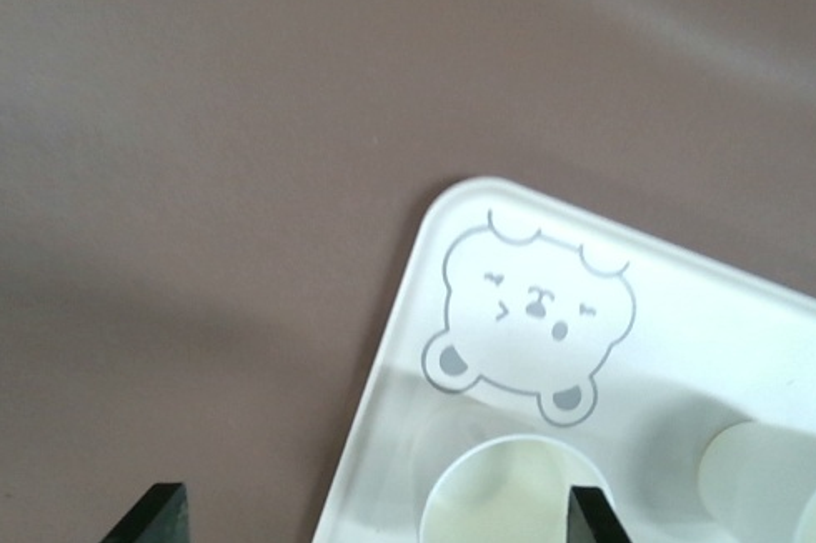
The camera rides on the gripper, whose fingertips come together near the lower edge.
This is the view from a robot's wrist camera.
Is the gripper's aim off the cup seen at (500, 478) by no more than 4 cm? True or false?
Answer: False.
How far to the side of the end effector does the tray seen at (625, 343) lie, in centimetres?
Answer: Estimate: 11.5 cm right.
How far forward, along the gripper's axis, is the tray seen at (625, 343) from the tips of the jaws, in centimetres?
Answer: Around 16.4 cm forward.
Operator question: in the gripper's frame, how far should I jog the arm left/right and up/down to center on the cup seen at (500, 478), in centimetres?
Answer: Move 5.0 cm right and 5.0 cm down.
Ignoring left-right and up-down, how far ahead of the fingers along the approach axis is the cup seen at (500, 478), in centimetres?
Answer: Roughly 14.7 cm.
